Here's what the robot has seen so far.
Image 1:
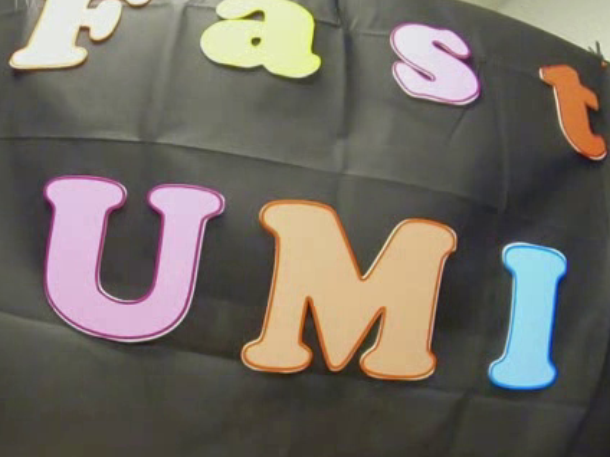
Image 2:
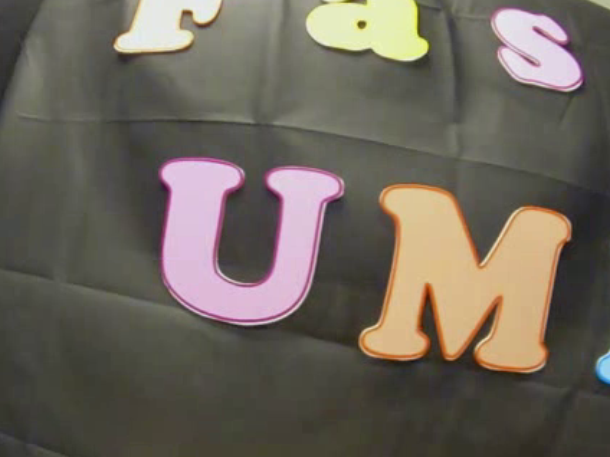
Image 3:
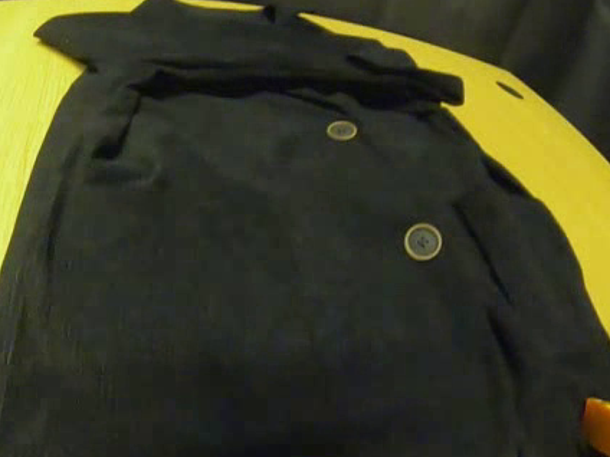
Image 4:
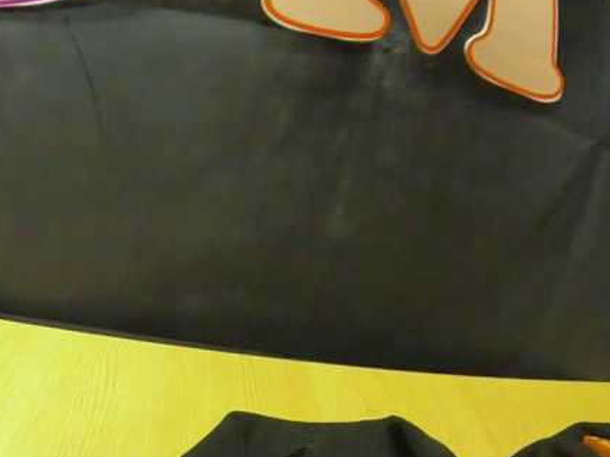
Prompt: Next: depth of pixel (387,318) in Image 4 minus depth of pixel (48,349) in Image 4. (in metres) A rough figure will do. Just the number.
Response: 0.17

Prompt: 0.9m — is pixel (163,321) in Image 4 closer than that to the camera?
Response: Yes

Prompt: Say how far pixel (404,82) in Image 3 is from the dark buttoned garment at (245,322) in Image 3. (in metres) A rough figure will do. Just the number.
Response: 0.30

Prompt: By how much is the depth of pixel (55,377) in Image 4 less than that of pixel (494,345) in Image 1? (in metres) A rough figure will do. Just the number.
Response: 0.45

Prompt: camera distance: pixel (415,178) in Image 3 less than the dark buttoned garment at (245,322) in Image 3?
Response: No

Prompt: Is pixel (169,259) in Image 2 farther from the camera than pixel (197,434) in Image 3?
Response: Yes

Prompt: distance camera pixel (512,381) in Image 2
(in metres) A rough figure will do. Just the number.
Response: 0.67

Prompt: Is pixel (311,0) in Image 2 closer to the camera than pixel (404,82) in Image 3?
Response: No

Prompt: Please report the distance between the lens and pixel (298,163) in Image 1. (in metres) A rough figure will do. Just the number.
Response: 0.77

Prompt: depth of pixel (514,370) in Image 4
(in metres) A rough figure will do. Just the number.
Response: 0.61

